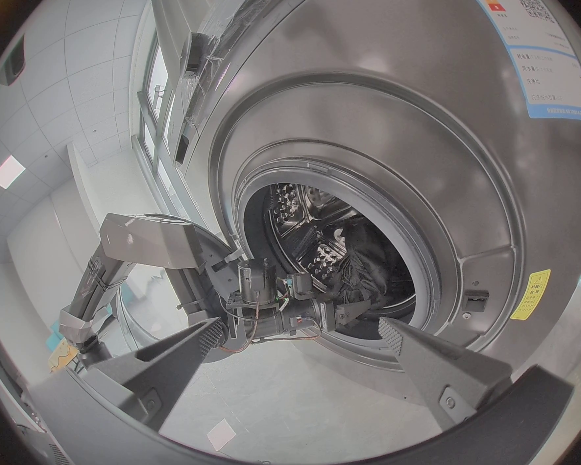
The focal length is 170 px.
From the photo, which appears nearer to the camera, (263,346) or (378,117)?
(378,117)

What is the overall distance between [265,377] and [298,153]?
750 mm

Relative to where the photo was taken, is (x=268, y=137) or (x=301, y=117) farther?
(x=268, y=137)

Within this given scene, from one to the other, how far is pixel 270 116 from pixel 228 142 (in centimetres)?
8.5

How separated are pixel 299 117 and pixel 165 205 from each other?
397.9 centimetres

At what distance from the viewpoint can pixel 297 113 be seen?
116 mm

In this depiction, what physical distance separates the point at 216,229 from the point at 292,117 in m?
0.336

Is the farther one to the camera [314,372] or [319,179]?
[314,372]

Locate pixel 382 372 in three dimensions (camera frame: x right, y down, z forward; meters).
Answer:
(0.177, 0.275, 0.246)

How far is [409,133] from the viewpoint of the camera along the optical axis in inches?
3.01

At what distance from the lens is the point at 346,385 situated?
40.1cm

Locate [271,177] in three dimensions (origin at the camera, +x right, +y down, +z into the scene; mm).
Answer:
(-20, -57, 174)

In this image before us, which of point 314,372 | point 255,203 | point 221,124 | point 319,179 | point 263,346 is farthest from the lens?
point 263,346

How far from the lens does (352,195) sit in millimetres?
122

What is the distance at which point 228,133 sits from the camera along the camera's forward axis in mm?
182

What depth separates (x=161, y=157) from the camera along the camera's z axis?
2.003 meters

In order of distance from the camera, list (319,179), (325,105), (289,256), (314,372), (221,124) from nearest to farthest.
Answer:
(325,105)
(319,179)
(221,124)
(289,256)
(314,372)

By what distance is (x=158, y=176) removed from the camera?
2.884 metres

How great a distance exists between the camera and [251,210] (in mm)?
265

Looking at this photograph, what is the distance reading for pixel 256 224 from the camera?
308mm

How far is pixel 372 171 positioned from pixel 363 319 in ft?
0.930

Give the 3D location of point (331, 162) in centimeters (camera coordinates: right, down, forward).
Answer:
(3.2, -5.5, 12.6)

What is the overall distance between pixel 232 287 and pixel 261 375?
0.479 metres
